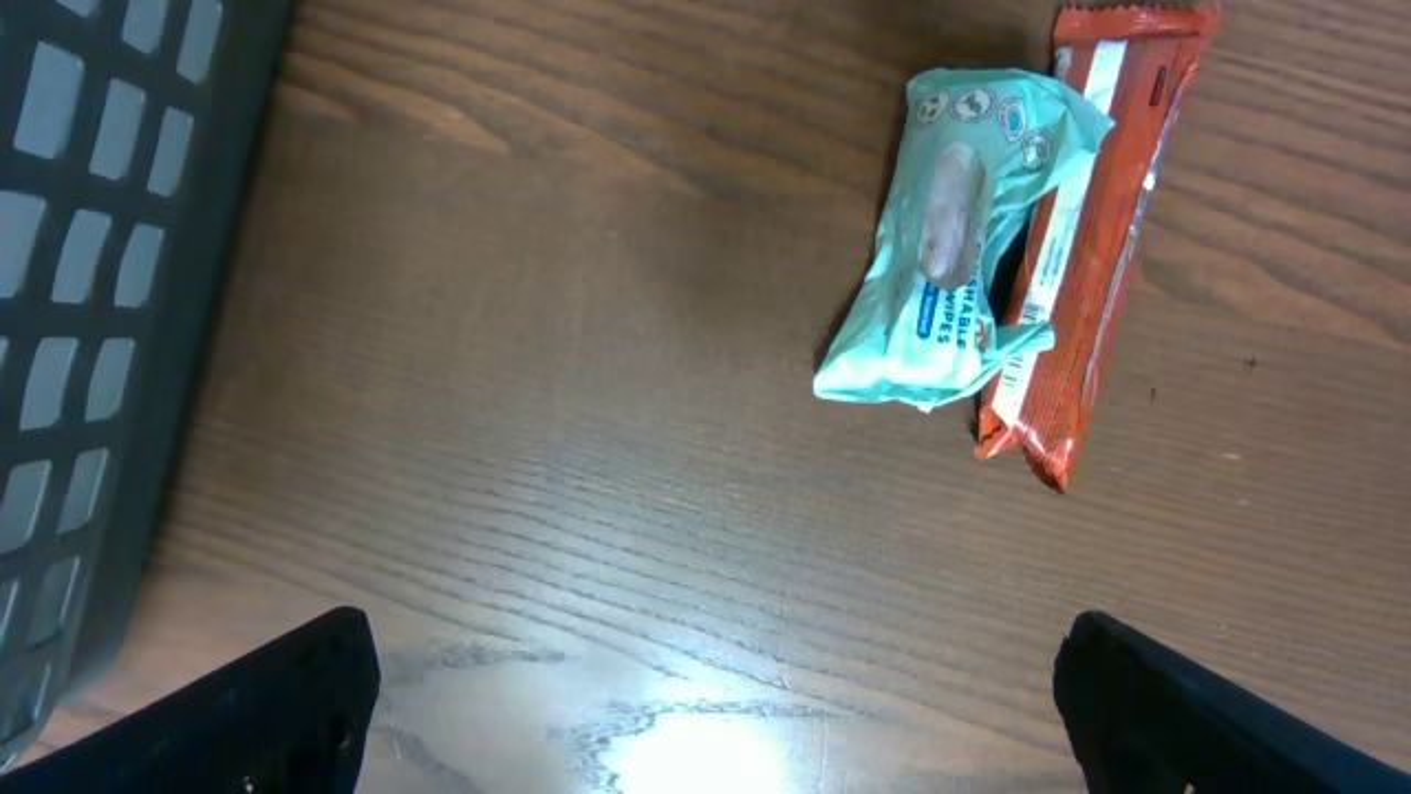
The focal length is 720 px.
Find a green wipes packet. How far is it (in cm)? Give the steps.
Position in the image: (1006, 131)
Edge pixels: (918, 407), (1025, 73)
Apparent size = √((1025 − 918)² + (407 − 73)²) = 351 px
Real size ≈ 11.1 cm
Depth = focal length × real size / apparent size = 720 × 11.1 / 351 = 22.8 cm
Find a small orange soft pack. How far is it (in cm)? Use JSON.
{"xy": [1129, 47], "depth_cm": 23.3}
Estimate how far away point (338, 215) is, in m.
0.268
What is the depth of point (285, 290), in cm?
26.9
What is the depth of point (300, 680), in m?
0.082
